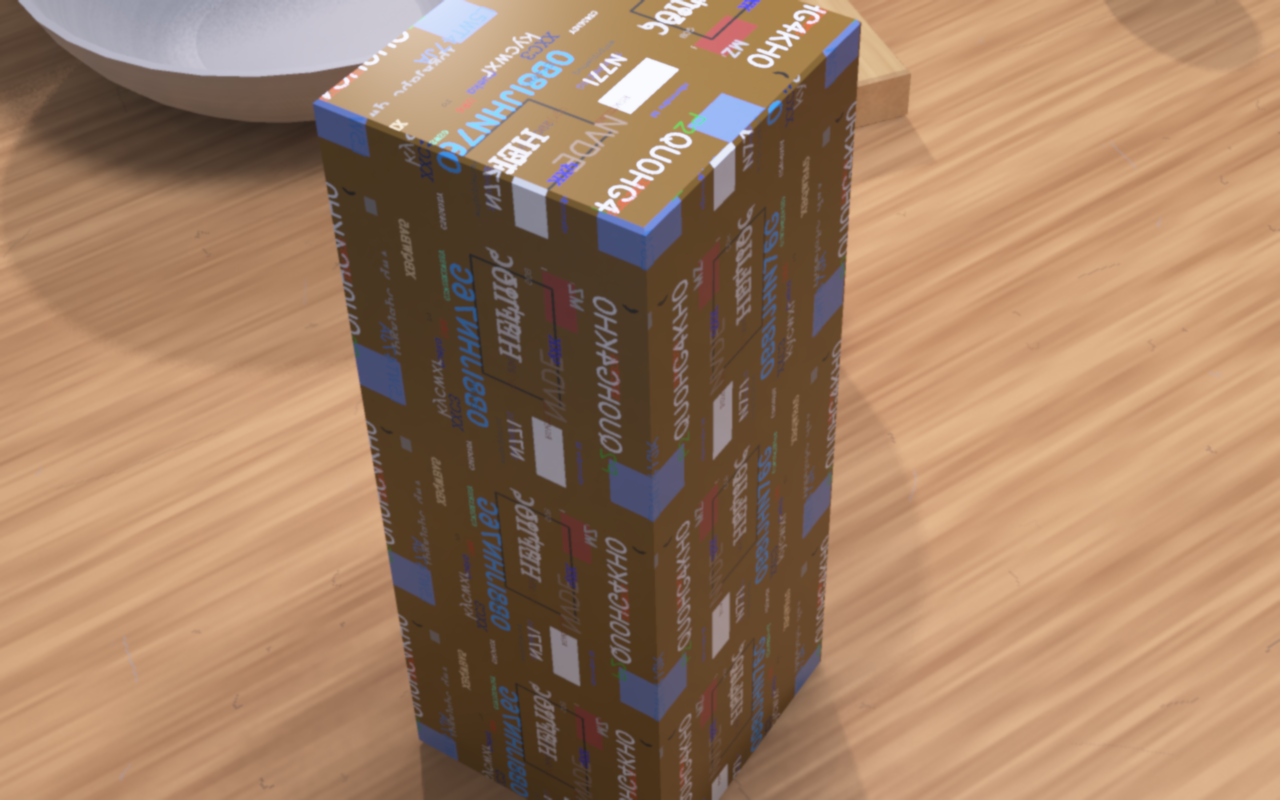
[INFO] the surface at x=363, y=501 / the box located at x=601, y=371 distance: 0.197 m
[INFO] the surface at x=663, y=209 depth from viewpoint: 0.317 m
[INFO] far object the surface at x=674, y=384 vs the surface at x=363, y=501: the surface at x=363, y=501
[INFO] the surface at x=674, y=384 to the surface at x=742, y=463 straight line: 0.047 m
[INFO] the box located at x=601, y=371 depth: 0.342 m
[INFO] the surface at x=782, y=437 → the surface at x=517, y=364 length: 0.070 m
